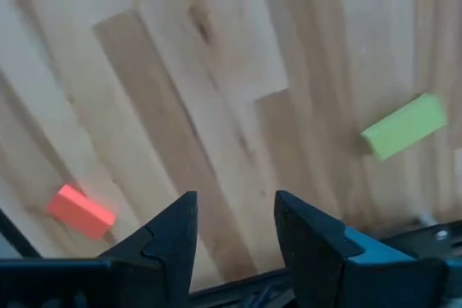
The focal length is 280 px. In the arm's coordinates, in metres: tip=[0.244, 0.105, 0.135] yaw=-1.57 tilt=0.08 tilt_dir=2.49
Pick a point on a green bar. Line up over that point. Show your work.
Green bar: pixel (402, 127)
Going straight down, the gripper lands at: (233, 106)
Gap right in the picture ≈ 0.144 m
Gap up in the picture ≈ -0.013 m
Picture right, in the arm's axes = (cos(yaw), sin(yaw)) = (cos(-1.57), sin(-1.57)) = (0.001, -1.000)
Picture up, in the arm's axes = (-sin(yaw), cos(yaw)) = (1.000, 0.001)
Move = gap right * picture right + gap up * picture up = 0.144 * (0.001, -1.000) + (-0.013) * (1.000, 0.001) = (-0.013, -0.144) m
Goal = tip + move = (0.244, 0.105) + (-0.013, -0.144) = (0.231, -0.039) m
Distance to move = sqrt((-0.013)^2 + (-0.144)^2) = 0.145 m
Lined up to begin with (within 0.02 m)? 0.145 >= 0.02, so no
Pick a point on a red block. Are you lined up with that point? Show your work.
Red block: pixel (80, 210)
Going straight down, the gripper lands at: (233, 106)
Gap right in the picture ≈ -0.148 m
Gap up in the picture ≈ -0.101 m
Picture right, in the arm's axes = (cos(yaw), sin(yaw)) = (cos(-1.57), sin(-1.57)) = (0.001, -1.000)
Picture up, in the arm's axes = (-sin(yaw), cos(yaw)) = (1.000, 0.001)
Move = gap right * picture right + gap up * picture up = -0.148 * (0.001, -1.000) + (-0.101) * (1.000, 0.001) = (-0.101, 0.148) m
Goal = tip + move = (0.244, 0.105) + (-0.101, 0.148) = (0.143, 0.253) m
Distance to move = sqrt((-0.101)^2 + 0.148^2) = 0.179 m
Lined up (within 0.02 m)? 0.179 >= 0.02, so no
